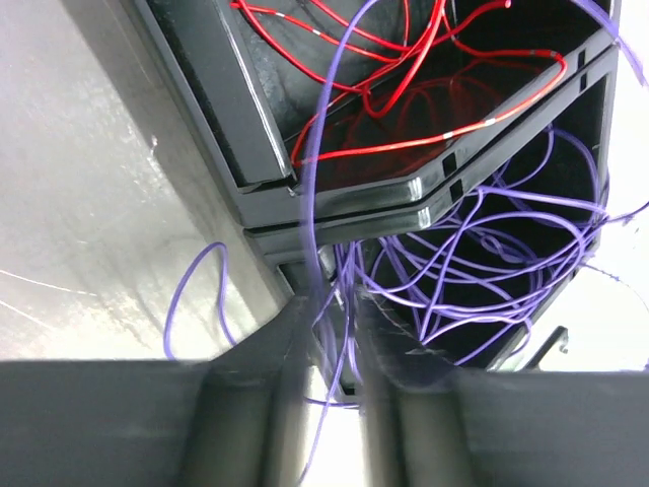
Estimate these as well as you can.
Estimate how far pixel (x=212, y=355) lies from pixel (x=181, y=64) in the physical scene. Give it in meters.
My estimate is 0.129 meters.
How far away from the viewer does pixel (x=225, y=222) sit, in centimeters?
Close to 17.2 centimeters.
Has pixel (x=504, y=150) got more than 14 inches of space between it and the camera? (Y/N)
N
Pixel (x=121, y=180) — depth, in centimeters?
It's roughly 14.2 centimeters from the lens.
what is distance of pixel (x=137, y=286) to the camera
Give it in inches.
Pixel (x=137, y=286) sits about 6.2 inches away.
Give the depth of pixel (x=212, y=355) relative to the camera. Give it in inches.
7.4 inches, roughly.
